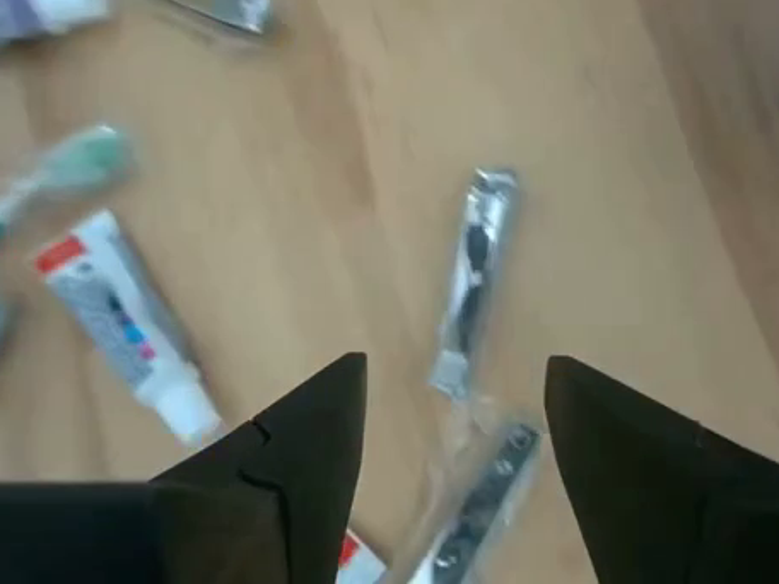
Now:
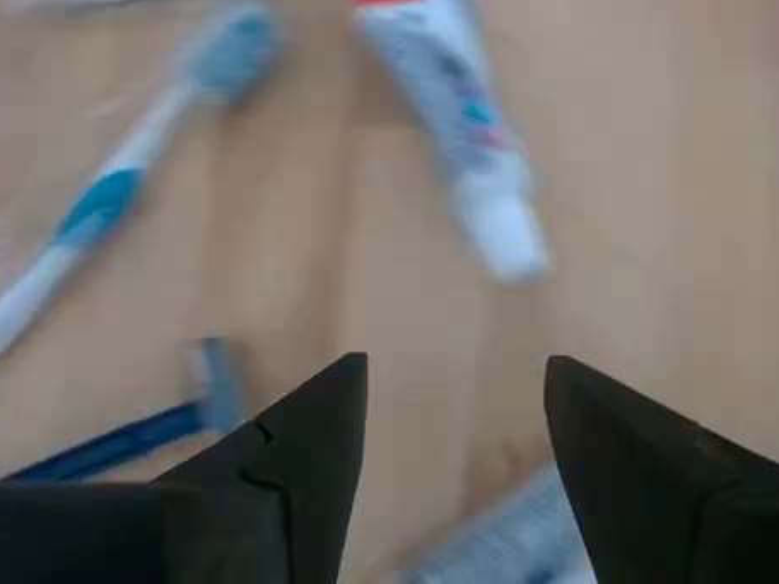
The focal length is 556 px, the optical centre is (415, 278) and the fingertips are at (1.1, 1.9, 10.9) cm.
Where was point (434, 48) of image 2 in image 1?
[100, 290]
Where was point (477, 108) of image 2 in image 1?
[133, 331]
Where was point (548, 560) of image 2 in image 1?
out of view
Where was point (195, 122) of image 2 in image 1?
out of view
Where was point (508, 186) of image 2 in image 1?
[163, 381]
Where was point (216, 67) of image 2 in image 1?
out of view
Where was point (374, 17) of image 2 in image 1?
[57, 279]
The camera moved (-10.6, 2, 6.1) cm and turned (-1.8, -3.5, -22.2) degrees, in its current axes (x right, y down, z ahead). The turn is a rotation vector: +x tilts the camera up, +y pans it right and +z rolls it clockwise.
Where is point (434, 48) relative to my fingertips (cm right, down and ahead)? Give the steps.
Match in image 1: (100, 290)
Lens distortion: small
With the camera's turn undone = (100, 290) rotated by (1.8, 3.5, 22.2) degrees = (163, 163)
Shift in x = 163 − 434 = -271 px
Pixels from centre = 163 − 415 = -252 px
Depth = (focal length × move right − pixels from centre × move ahead) ÷ shift = (556 × (-10.6) − (-252) × 6.1) ÷ (-271) = (-5893.6 − (-1537.2)) ÷ (-271) = -4356.4 ÷ (-271) = 16.1 cm
Right of the camera = (x − centre x) × depth ÷ focal length = (434 − 415) × 16.1 ÷ 556 = 0.6 cm
Down from the camera = (y − centre y) × depth ÷ focal length = (48 − 278) × 16.1 ÷ 556 = -6.7 cm
Offset = (right, down, depth) − fingertips = (0.6, -6.7, 16.1) − (1.1, 1.9, 10.9) = (-0.5, -8.6, 5.2) cm
Would the fingertips close on that exact spot? no
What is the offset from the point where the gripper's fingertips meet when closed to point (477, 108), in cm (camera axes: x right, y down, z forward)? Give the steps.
Match in image 1: (133, 331)
Lens distortion: small
With the camera's turn undone = (133, 331) rotated by (1.8, 3.5, 22.2) degrees = (178, 212)
Shift in x = 178 − 477 = -299 px
Pixels from centre = 178 − 415 = -237 px
Depth = (focal length × move right − pixels from centre × move ahead) ÷ shift = (556 × (-10.6) − (-237) × 6.1) ÷ (-299) = (-5893.6 − (-1445.7)) ÷ (-299) = -4447.9 ÷ (-299) = 14.9 cm
Right of the camera = (x − centre x) × depth ÷ focal length = (477 − 415) × 14.9 ÷ 556 = 1.7 cm
Down from the camera = (y − centre y) × depth ÷ focal length = (108 − 278) × 14.9 ÷ 556 = -4.6 cm
Offset = (right, down, depth) − fingertips = (1.7, -4.6, 14.9) − (1.1, 1.9, 10.9) = (0.6, -6.5, 4.0) cm
Would the fingertips close on that exact spot? no
